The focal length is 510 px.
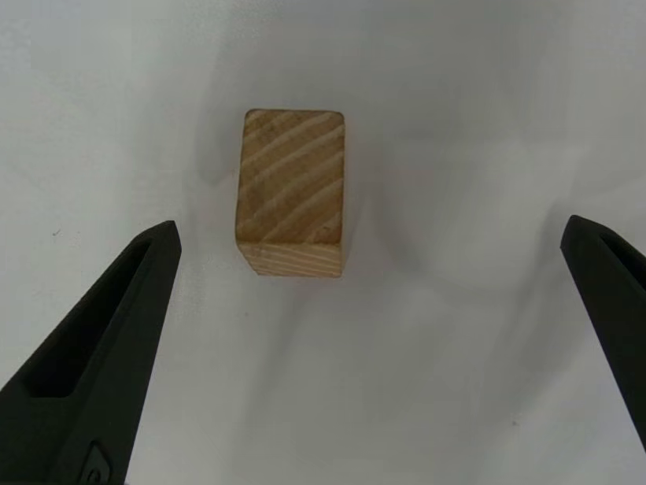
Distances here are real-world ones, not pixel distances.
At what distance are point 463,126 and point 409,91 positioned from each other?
1.7 centimetres

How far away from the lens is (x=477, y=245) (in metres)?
0.145

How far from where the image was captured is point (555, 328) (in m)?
0.157

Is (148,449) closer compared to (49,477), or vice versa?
(49,477)

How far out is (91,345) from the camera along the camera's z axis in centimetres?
9.0

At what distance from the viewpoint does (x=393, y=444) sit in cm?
18.6

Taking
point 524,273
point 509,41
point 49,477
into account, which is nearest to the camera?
point 49,477

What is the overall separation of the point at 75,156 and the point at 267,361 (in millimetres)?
85

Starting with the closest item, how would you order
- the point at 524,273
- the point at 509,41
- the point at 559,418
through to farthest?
the point at 509,41 < the point at 524,273 < the point at 559,418

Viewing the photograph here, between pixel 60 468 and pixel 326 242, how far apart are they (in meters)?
0.071

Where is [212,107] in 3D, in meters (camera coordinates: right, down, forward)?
(-0.028, -0.034, 0.132)

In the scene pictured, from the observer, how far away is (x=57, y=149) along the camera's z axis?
0.140 metres

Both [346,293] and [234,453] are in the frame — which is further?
[234,453]

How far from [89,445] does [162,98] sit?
87 millimetres

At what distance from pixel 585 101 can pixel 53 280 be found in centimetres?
16.1

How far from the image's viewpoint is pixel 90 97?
133mm

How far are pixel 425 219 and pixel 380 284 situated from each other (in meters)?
0.025

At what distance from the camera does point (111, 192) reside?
0.145 m

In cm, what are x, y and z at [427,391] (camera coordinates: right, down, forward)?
(3.6, 5.2, 17.2)

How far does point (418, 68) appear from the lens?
0.124m

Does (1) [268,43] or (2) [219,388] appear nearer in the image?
(1) [268,43]

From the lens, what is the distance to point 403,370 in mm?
169

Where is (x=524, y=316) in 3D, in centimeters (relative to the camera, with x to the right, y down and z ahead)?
(6.3, 2.3, 15.5)
